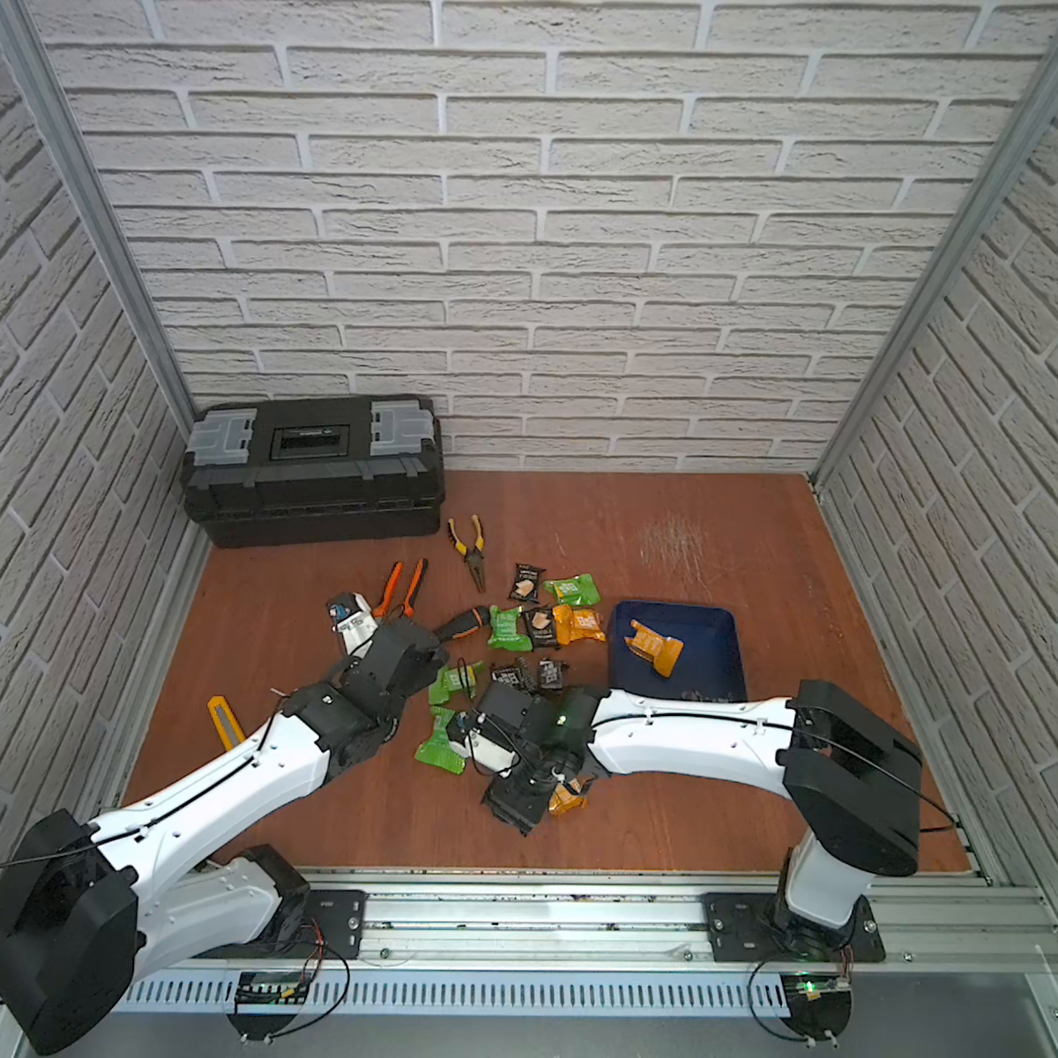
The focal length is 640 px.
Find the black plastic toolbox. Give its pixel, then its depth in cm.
(295, 470), 98.9 cm
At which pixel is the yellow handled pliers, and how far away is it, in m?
(480, 539), 1.115 m
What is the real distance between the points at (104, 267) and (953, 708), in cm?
138.0
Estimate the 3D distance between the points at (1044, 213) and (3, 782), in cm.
140.5
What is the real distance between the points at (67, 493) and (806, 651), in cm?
108.4
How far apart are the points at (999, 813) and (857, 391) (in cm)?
67.8
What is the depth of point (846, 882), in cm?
55.7
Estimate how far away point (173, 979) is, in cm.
72.3
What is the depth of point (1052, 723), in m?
0.761
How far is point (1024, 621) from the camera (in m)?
0.797
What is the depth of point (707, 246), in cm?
92.8
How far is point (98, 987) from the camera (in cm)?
41.5
